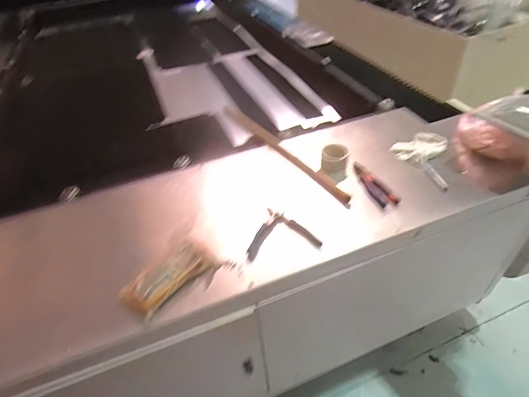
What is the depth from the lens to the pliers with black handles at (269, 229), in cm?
90.1
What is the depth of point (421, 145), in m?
1.071
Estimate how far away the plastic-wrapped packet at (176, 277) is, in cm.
82.3
